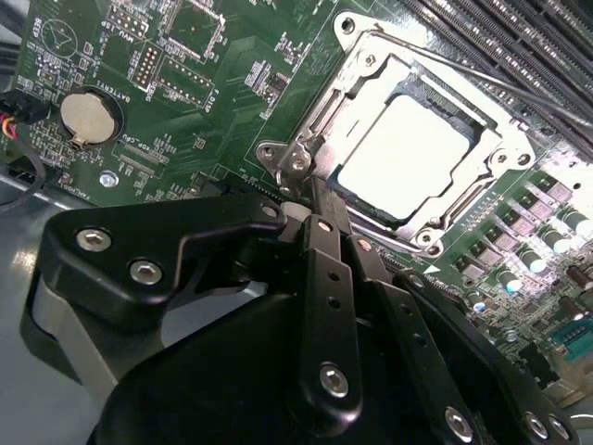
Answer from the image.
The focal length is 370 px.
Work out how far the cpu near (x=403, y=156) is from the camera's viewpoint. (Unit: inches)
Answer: 5.9 in.
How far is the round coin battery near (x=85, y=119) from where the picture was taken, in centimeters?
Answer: 14.1 cm.
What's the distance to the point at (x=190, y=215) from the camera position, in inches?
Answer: 3.6 in.
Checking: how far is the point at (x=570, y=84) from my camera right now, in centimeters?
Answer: 14.1 cm.
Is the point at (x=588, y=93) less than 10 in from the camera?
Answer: Yes.
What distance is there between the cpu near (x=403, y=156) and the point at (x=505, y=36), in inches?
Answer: 2.1 in.
